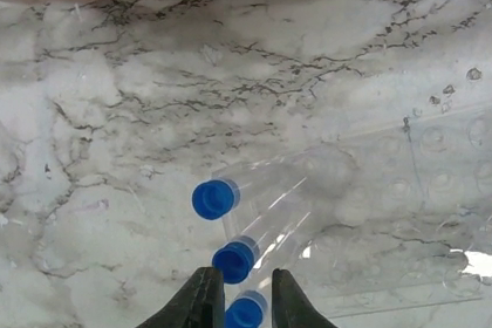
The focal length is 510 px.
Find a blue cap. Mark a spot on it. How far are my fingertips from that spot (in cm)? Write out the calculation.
Where the fingertips would meet: at (246, 279), depth ≈ 14.9 cm
Blue cap: at (214, 195), depth ≈ 16.6 cm
Forward = object depth − fingertip depth = 16.6 − 14.9 = 1.7 cm
Right of the fingertips ≈ -1.1 cm
Down from the fingertips ≈ -2.5 cm
Straight-line distance = √(forward² + right² + down²) = √(1.7² + (-1.1)² + (-2.5)²) = 3.2 cm
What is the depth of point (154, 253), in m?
0.277
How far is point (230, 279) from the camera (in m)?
0.168
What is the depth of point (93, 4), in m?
0.255
